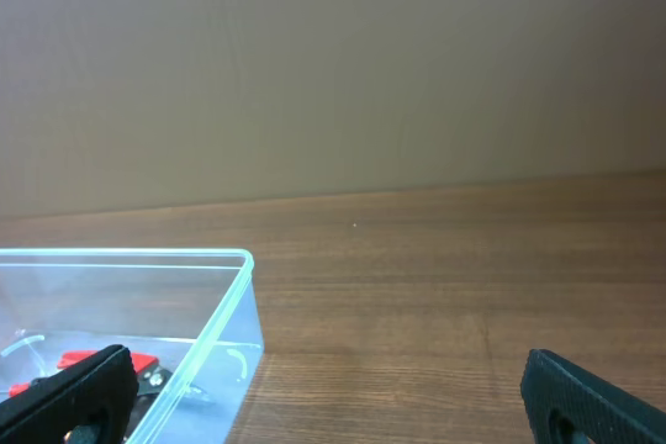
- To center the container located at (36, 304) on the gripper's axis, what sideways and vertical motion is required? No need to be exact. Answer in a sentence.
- Go 12 in to the left and 7 in down.
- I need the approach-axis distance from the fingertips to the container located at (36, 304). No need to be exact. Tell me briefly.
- Roughly 10 in.
